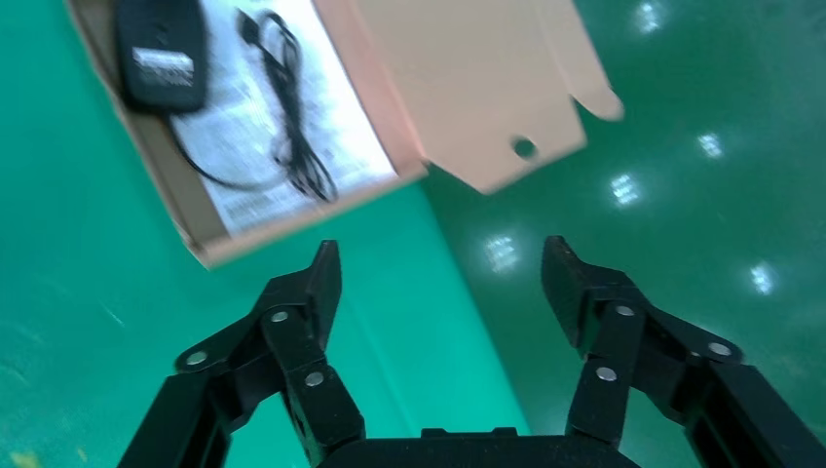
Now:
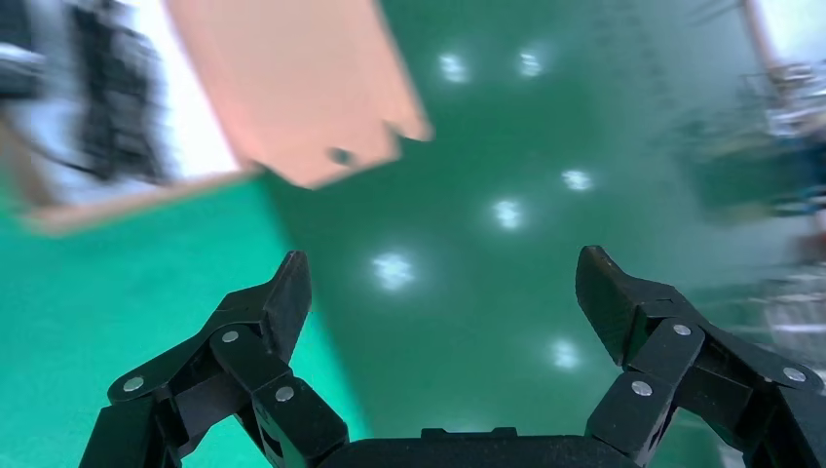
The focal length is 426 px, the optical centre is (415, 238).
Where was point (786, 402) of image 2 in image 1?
on the gripper
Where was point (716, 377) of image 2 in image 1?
on the gripper
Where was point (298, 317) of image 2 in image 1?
on the gripper
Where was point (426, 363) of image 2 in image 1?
[521, 360]
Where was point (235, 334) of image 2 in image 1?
on the gripper
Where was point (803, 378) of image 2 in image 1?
on the gripper
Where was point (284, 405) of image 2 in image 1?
on the gripper
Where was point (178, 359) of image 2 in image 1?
on the gripper
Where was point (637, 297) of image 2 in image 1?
on the gripper
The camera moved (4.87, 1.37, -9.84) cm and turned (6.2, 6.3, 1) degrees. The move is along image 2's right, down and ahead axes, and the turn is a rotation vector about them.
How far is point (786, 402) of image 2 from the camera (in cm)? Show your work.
Same point in image 1: it moves with the camera, so can't triangulate
Depth ≈ 7.9 cm
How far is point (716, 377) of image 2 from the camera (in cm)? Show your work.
Same point in image 1: it moves with the camera, so can't triangulate
Depth ≈ 9.3 cm
